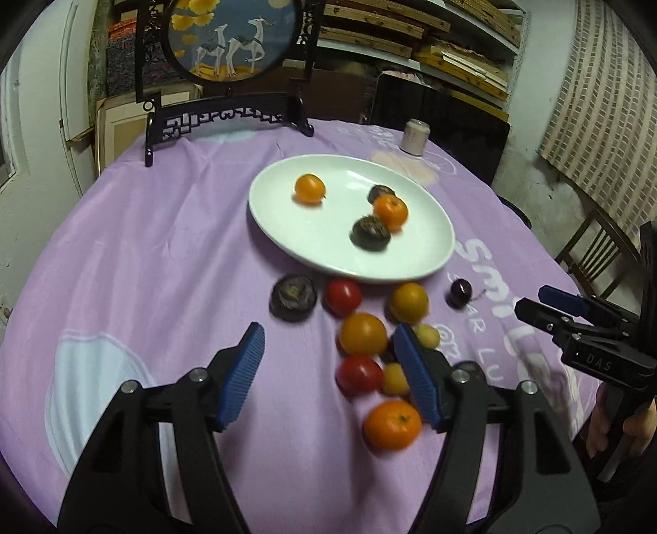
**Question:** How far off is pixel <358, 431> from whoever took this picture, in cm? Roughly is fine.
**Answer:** Estimated at 14cm.

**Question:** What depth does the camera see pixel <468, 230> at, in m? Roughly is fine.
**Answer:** It's roughly 0.36m from the lens.

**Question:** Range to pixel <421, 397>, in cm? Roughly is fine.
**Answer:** It's roughly 8cm from the lens.

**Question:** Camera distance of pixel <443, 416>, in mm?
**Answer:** Depth: 61mm.

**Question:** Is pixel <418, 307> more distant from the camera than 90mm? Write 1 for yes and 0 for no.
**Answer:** 1

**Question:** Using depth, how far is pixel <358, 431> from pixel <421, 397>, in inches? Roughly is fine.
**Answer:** I'd say 4in.

